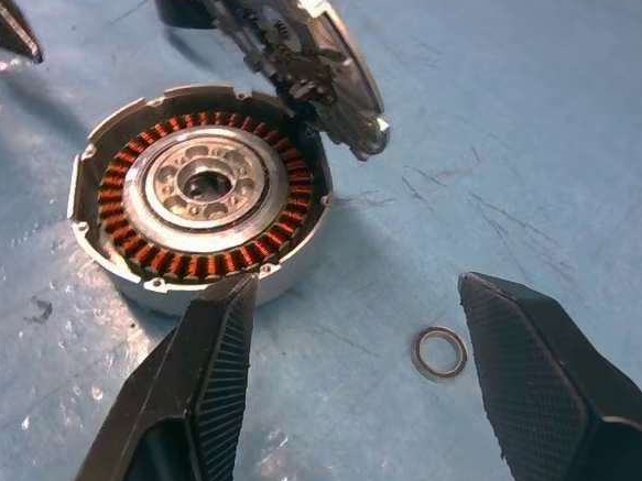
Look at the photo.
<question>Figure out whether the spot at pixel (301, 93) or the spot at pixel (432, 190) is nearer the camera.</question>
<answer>The spot at pixel (301, 93)</answer>
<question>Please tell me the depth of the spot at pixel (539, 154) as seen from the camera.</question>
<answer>Around 22.9 centimetres</answer>
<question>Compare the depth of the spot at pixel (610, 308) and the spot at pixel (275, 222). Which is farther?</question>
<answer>The spot at pixel (610, 308)</answer>
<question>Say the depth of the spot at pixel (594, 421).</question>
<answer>Around 6.0 centimetres</answer>
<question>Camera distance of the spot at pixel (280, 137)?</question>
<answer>Around 18.3 centimetres</answer>
